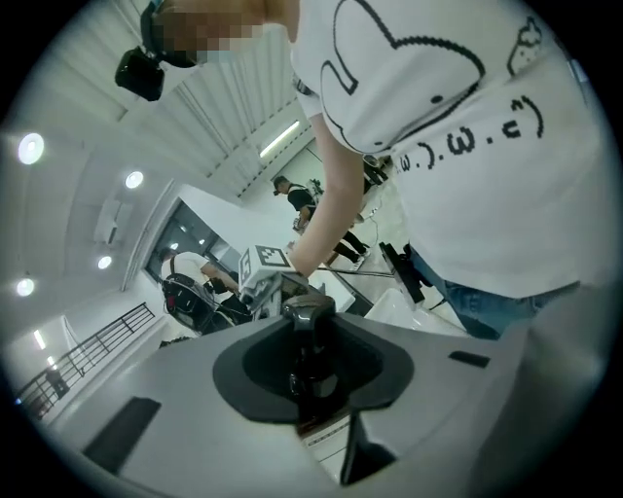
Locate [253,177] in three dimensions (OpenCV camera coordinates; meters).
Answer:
(-1.733, -2.064, 4.218)

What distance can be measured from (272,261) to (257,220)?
4.696 metres

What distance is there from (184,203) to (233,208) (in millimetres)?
2009

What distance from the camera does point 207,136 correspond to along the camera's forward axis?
5.316 ft

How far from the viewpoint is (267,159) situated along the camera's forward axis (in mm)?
4016

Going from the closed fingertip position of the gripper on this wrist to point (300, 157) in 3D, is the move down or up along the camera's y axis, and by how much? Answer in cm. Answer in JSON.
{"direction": "up", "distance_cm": 306.4}

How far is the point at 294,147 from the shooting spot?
178.24 inches

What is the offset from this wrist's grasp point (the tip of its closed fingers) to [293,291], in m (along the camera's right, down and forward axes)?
(-0.031, 0.019, 0.105)

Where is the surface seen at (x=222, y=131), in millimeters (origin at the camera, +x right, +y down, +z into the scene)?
(-1360, -1758, 1778)

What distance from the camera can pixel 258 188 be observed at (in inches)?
176.00

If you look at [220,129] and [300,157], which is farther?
[300,157]

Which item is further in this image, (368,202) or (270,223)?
(270,223)

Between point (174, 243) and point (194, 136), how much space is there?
458.0 cm

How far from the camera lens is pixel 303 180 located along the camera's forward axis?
15.645ft

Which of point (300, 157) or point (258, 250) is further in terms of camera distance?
point (300, 157)

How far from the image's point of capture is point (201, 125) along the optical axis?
4.518 feet

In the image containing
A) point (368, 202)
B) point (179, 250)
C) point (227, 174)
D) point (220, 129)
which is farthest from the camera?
point (179, 250)

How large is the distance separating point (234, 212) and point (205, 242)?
152.8 cm

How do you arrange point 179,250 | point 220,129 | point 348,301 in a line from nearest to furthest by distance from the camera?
point 348,301
point 220,129
point 179,250

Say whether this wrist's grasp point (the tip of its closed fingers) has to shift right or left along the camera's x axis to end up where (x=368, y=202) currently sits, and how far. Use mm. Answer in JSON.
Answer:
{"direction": "right", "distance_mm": 1555}

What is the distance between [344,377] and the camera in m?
0.068

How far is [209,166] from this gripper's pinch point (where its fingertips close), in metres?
3.102

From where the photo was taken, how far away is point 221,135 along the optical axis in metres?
1.833

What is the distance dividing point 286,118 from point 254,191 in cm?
242.3

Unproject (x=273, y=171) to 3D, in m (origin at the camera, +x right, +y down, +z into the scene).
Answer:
(-1.185, -2.371, 4.502)

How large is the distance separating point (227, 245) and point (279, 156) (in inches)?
141.05

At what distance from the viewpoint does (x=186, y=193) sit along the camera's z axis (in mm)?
3943
